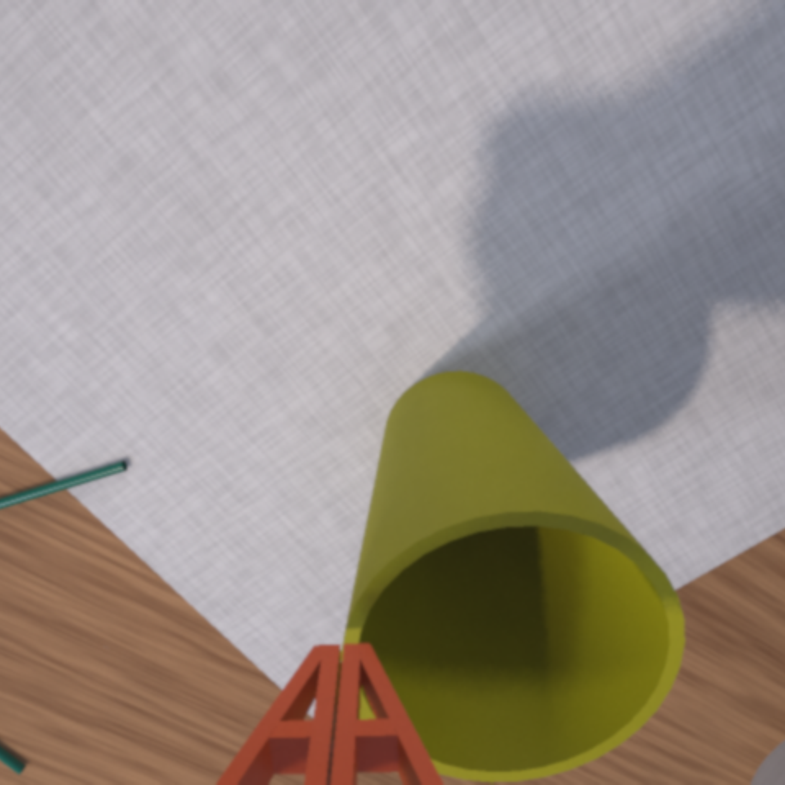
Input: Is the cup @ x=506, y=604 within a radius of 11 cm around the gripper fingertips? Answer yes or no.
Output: yes
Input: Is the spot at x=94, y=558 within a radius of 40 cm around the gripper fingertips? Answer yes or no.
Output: yes
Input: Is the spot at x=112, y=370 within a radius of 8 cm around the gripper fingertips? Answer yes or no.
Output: no
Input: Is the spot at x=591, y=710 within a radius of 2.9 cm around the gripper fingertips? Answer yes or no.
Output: no
